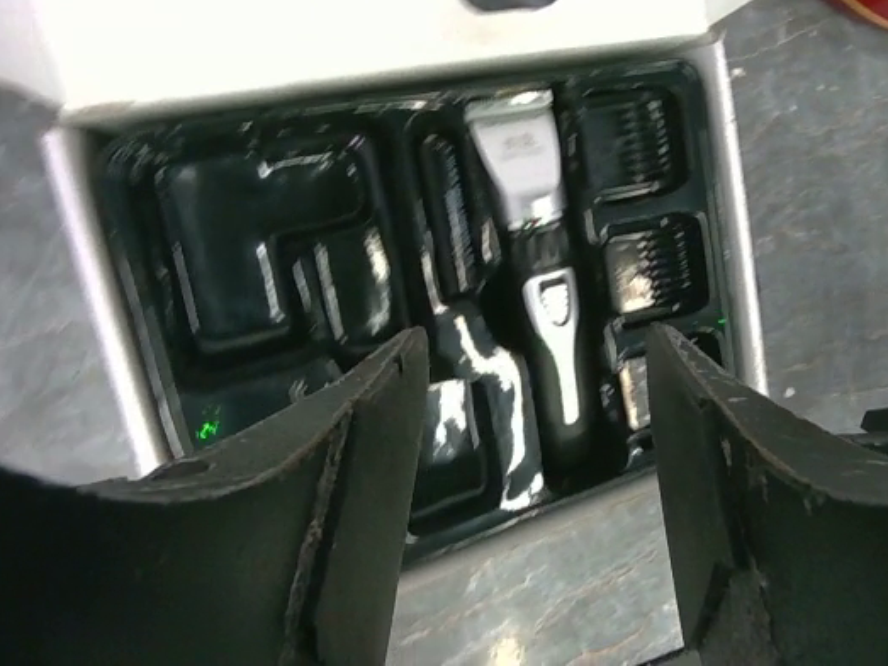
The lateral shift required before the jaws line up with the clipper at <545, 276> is 0.1 inches to the right.
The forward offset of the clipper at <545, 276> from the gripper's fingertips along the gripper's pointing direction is 4.1 inches.
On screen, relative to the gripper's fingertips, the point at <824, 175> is higher.
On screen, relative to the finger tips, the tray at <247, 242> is higher.
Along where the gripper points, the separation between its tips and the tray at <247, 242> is 3.5 inches.
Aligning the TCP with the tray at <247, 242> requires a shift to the left.
